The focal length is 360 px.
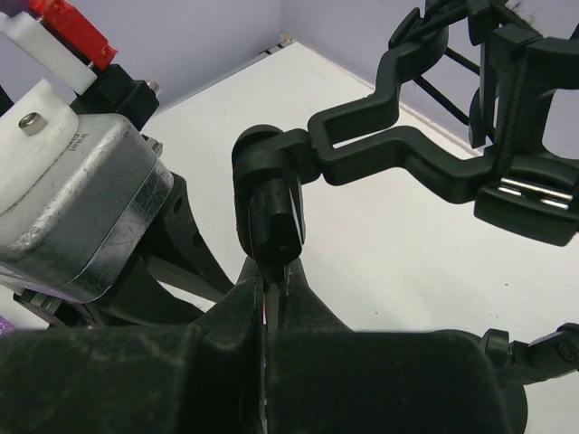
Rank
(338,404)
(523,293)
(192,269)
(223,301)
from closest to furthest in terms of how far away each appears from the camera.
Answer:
(338,404)
(223,301)
(192,269)
(523,293)

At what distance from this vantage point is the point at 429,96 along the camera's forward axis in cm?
52.8

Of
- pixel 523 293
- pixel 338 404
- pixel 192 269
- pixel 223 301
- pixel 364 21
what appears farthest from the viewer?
pixel 364 21

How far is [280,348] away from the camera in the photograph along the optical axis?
0.033 metres

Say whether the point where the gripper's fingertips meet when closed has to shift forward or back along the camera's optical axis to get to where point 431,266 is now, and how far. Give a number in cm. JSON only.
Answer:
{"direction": "forward", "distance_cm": 26.5}

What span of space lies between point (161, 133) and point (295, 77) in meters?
0.241

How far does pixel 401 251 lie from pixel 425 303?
6.6 centimetres

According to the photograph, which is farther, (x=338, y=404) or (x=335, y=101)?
(x=335, y=101)

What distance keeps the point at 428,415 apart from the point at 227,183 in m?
0.468

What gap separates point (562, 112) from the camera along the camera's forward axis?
15.88 inches

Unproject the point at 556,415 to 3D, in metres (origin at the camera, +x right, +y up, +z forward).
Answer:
(0.250, -0.185, 0.332)

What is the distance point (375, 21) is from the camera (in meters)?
0.520

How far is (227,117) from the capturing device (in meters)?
0.550

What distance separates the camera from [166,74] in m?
0.580

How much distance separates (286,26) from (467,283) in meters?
0.562

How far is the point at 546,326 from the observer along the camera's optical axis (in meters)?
0.375

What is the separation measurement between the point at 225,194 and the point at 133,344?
44.7 cm

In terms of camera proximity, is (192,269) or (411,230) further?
(411,230)

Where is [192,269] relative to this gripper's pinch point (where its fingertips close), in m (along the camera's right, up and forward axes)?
(-0.043, -0.006, 0.027)

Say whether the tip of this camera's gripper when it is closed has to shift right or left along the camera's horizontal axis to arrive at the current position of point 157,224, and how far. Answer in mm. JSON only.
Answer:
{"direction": "left", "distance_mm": 51}

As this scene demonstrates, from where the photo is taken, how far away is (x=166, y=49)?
55.2cm

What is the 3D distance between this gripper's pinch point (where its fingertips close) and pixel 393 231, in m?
0.318

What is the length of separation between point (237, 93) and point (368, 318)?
16.11 inches

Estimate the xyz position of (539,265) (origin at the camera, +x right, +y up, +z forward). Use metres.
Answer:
(0.291, -0.055, 0.413)

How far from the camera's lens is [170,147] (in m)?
0.518

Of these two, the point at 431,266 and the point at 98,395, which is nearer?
the point at 98,395

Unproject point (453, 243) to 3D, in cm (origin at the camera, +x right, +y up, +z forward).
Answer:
(19.6, -3.0, 42.9)
